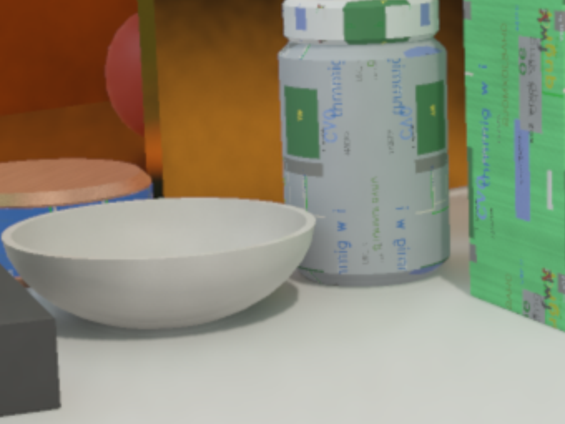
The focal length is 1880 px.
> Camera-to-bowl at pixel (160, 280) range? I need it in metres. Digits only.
0.593
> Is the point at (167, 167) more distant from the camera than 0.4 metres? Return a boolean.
True
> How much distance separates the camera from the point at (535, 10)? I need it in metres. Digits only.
0.590
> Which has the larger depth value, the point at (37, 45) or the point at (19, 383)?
point at (37, 45)
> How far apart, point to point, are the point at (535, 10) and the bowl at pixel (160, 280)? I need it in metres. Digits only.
0.145
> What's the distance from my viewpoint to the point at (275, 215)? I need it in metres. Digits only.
0.671
